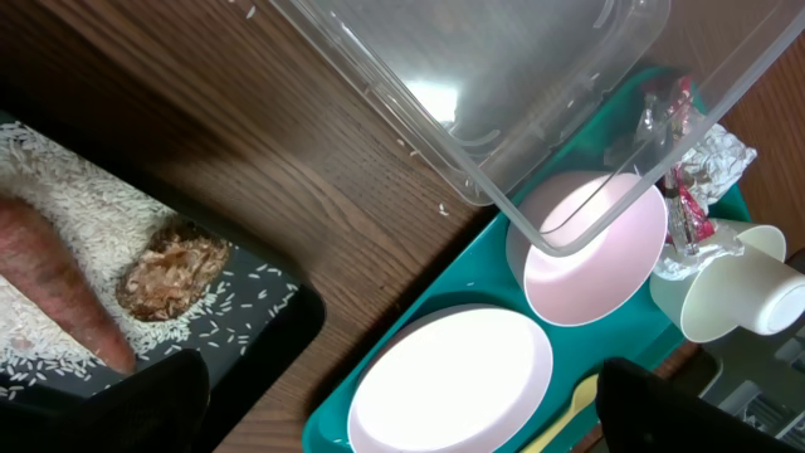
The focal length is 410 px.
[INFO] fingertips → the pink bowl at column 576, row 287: 27.6 cm
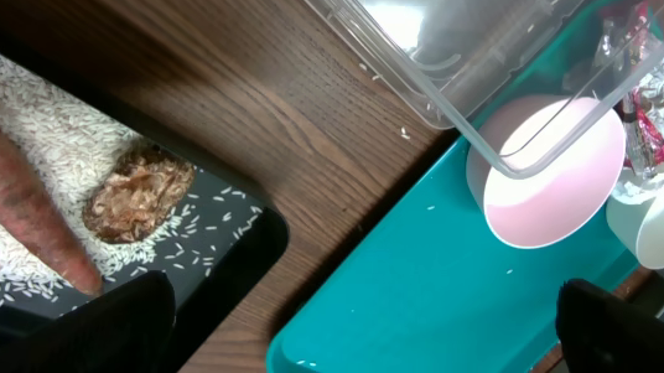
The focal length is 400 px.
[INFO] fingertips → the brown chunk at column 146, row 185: 17.1 cm
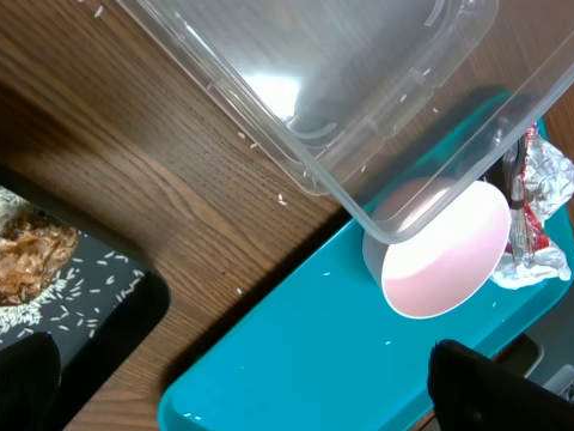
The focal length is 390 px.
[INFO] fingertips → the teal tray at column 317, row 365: 31.0 cm
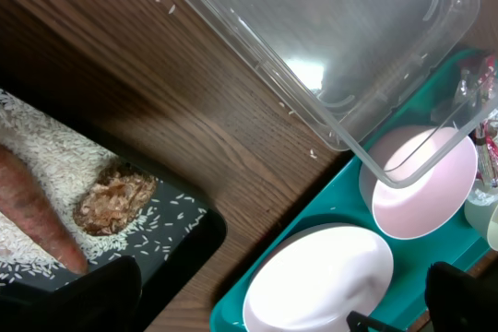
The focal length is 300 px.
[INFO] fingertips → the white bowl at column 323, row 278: 28.6 cm
